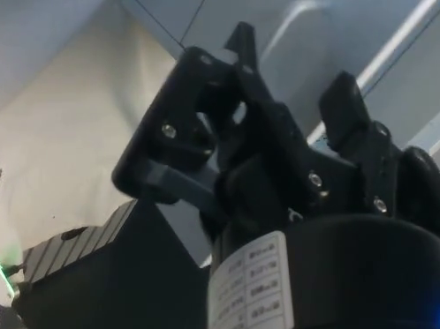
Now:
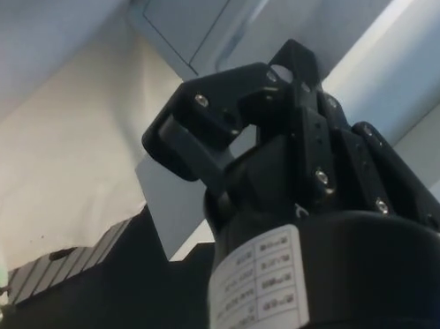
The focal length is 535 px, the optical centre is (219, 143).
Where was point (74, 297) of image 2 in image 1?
[87, 275]
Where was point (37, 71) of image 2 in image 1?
[38, 56]
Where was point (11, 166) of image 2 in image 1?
[20, 148]
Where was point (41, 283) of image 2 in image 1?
[55, 262]
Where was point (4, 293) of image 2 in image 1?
[20, 270]
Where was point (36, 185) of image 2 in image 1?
[44, 167]
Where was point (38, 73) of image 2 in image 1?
[39, 58]
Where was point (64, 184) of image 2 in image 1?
[71, 165]
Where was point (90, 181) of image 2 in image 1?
[95, 161]
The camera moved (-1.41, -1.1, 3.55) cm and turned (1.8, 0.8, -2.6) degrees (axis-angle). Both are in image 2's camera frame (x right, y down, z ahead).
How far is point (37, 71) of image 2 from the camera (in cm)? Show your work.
Match in image 1: (38, 56)
Lens distortion: small
Without the rotation = (38, 56) rotated by (-1.8, -0.8, 2.6) degrees = (34, 65)
Shift in y = 65 - 71 = -6 px, too small to triangulate
Depth ≈ 50.6 cm
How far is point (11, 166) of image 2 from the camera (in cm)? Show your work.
Match in image 1: (20, 148)
Lens distortion: small
Without the rotation = (20, 148) rotated by (-1.8, -0.8, 2.6) degrees = (11, 156)
Shift in y = 156 - 166 = -10 px
Pixels from centre = 156 - 143 = 13 px
Depth = (focal length · move down - pixels from centre · move ahead) / shift = (535 · (-1.1) - 13 · 3.55) / (-10) = (-588.5 - 46.15) / (-10) = -634.65 / (-10) = 63.5 cm
